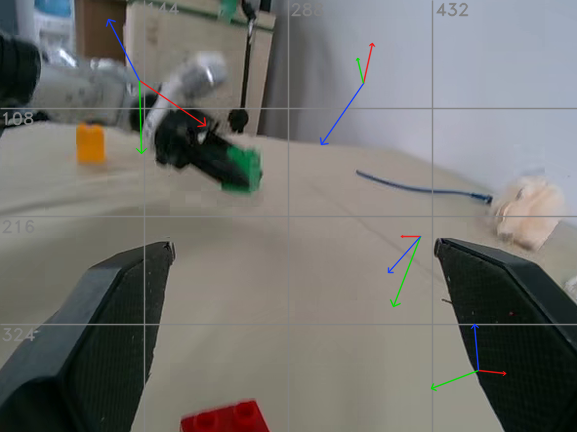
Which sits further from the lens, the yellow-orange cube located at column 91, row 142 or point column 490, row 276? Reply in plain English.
Out of point column 490, row 276 and the yellow-orange cube located at column 91, row 142, the one further from the camera is the yellow-orange cube located at column 91, row 142.
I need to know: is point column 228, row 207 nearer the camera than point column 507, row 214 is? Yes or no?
yes
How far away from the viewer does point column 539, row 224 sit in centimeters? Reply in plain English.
The distance from the camera to point column 539, row 224 is 48.9 cm.
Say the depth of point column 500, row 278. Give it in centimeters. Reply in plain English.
Measured from the camera, point column 500, row 278 is 7.5 cm away.
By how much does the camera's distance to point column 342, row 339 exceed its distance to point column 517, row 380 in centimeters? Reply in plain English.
In this image, point column 342, row 339 is behind point column 517, row 380 by roughly 19.4 cm.
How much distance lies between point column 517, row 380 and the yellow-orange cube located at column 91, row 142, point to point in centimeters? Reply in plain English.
The distance separating point column 517, row 380 and the yellow-orange cube located at column 91, row 142 is roughly 51.3 cm.
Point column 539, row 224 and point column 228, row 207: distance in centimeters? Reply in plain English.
Straight-line distance, point column 539, row 224 to point column 228, row 207: 39.2 cm.
